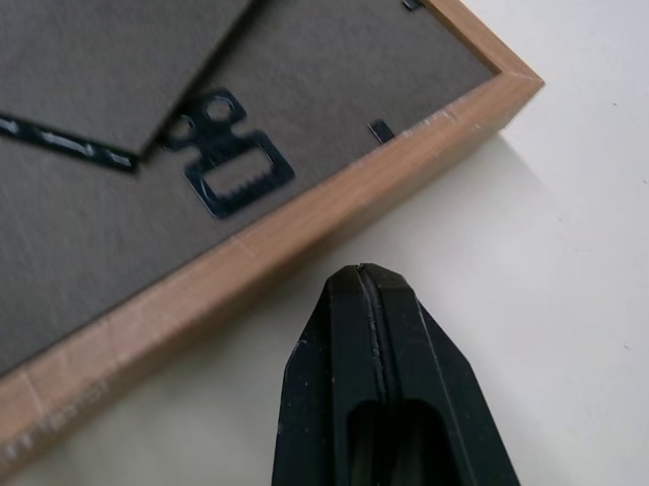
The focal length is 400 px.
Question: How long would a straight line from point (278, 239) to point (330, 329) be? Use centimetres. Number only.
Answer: 3

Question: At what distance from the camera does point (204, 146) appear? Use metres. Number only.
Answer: 0.10

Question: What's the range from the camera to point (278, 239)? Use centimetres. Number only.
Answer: 9

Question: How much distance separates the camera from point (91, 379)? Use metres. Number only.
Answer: 0.07

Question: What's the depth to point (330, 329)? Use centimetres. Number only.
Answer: 7

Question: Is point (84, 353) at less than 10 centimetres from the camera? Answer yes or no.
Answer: yes

